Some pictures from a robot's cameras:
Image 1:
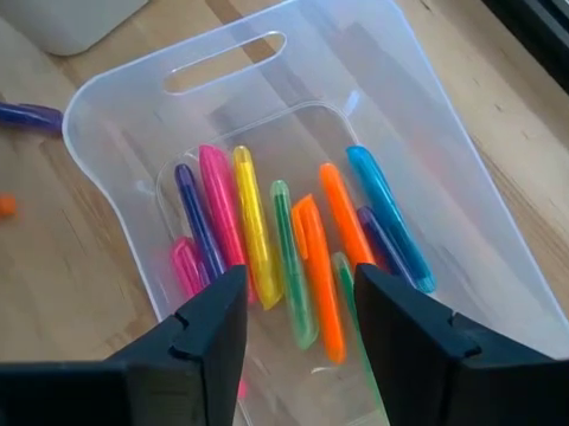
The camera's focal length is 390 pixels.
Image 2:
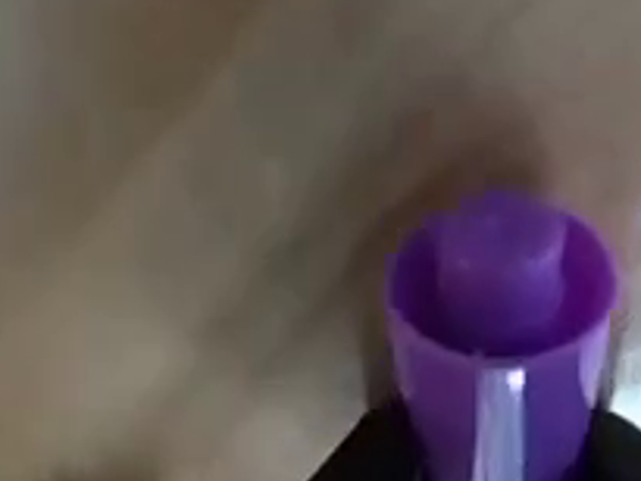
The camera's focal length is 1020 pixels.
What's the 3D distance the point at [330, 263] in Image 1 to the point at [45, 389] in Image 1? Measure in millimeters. They're about 175 mm apart.
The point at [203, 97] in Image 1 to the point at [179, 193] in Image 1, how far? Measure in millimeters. I get 60 mm.
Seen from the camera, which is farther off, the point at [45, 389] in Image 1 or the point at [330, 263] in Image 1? That's the point at [330, 263] in Image 1.
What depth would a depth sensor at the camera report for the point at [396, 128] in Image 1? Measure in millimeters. Its depth is about 227 mm.
